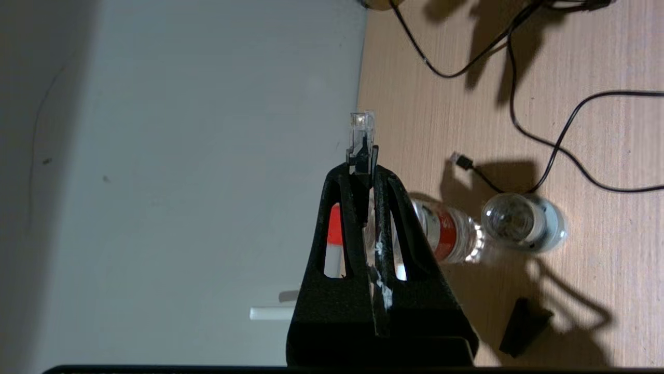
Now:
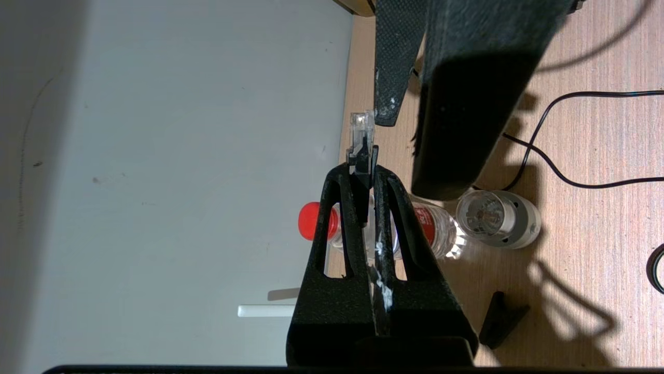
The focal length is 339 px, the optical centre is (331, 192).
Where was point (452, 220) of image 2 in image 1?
[472, 223]
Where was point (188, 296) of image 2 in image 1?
[199, 297]
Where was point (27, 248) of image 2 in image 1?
[37, 247]
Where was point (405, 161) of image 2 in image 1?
[422, 161]
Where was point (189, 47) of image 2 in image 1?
[201, 41]
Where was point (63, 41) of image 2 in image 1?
[73, 34]
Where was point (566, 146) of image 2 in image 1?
[596, 148]
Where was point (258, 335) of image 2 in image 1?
[269, 337]
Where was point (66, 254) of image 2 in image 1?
[76, 254]
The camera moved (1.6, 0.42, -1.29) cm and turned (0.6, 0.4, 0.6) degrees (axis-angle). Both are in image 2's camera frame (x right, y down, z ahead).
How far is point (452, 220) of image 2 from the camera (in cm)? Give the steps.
Same point in image 1: (472, 223)
Lens distortion: small
Corrected for the turn = (472, 223) rotated by (-0.6, -0.4, -0.6) degrees = (470, 225)
Parallax in x = 470 − 452 = 18 px
Pixels from centre = 470 − 331 = 139 px
Depth = (focal length × move right − pixels from centre × move ahead) / parallax = (339 × 1.6 − 139 × (-1.29)) / 18 = (542.4 − (-179.31)) / 18 = 721.71 / 18 = 40.1 cm
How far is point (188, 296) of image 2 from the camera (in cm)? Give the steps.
Same point in image 1: (199, 297)
Lens distortion: small
Corrected for the turn = (199, 297) rotated by (-0.6, -0.4, -0.6) degrees = (197, 303)
Parallax in x = 197 − 188 = 9 px, too small to triangulate
Depth by eye ≈ 41.4 cm
